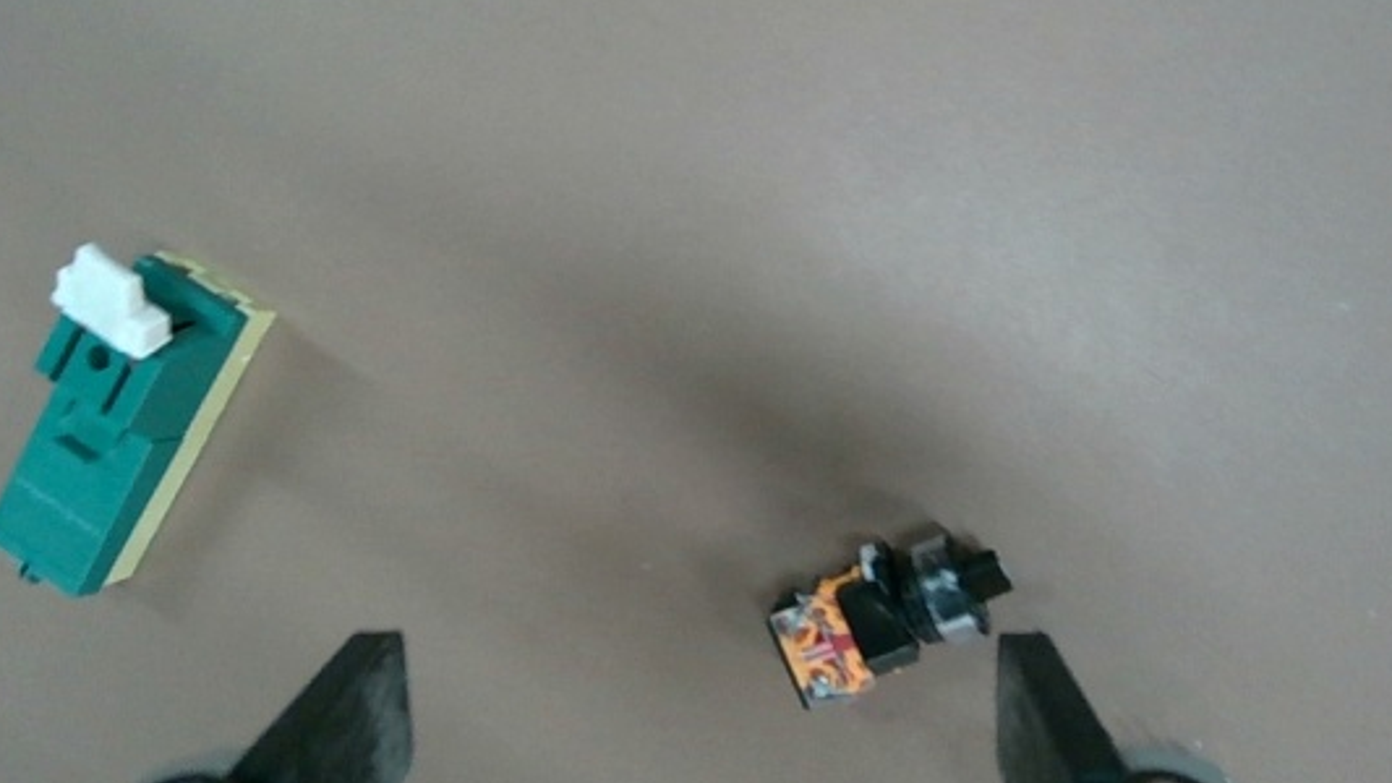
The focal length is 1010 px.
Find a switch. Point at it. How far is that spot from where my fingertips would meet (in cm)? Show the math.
Where the fingertips would meet: pixel (700, 671), depth ≈ 16.4 cm
Switch: pixel (121, 416), depth ≈ 33.3 cm
Forward = object depth − fingertip depth = 33.3 − 16.4 = 16.9 cm
Right of the fingertips ≈ -20.4 cm
Down from the fingertips ≈ -2.2 cm
Straight-line distance = √(forward² + right² + down²) = √(16.9² + (-20.4)² + (-2.2)²) = 26.6 cm
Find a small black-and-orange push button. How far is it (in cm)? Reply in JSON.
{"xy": [876, 619], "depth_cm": 32.4}
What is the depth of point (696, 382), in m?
0.357
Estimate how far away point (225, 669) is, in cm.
38.0
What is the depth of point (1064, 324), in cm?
34.2
